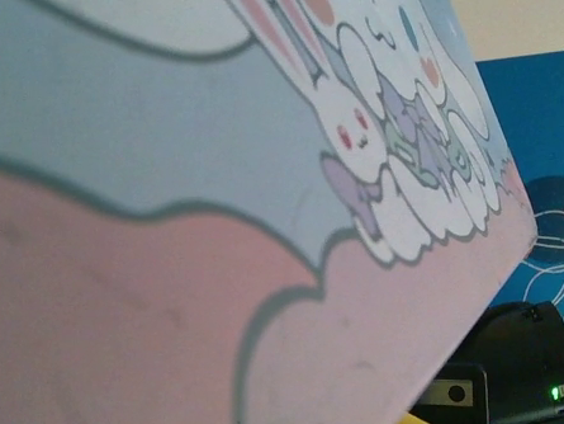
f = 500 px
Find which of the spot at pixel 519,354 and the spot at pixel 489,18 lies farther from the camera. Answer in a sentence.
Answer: Given the spot at pixel 519,354 and the spot at pixel 489,18, the farther one from the lens is the spot at pixel 489,18.
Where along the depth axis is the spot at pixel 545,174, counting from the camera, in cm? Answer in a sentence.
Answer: The spot at pixel 545,174 is at a depth of 61.9 cm.
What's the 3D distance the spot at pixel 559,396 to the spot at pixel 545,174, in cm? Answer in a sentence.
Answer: The Euclidean distance from the spot at pixel 559,396 to the spot at pixel 545,174 measures 46.1 cm.
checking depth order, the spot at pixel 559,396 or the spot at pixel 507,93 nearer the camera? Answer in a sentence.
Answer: In the comparison between the spot at pixel 559,396 and the spot at pixel 507,93, the closer to the camera is the spot at pixel 559,396.
